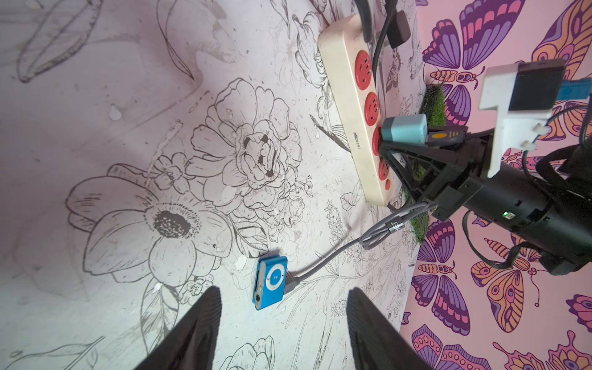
[INFO] the teal-and-grey charger cube seen at (x=404, y=133) lateral displacement from the jaws: 5.6 inches right
[INFO] forward distance from the jaw tips along the gripper's axis to the teal-and-grey charger cube seen at (x=404, y=133): 7.3 inches
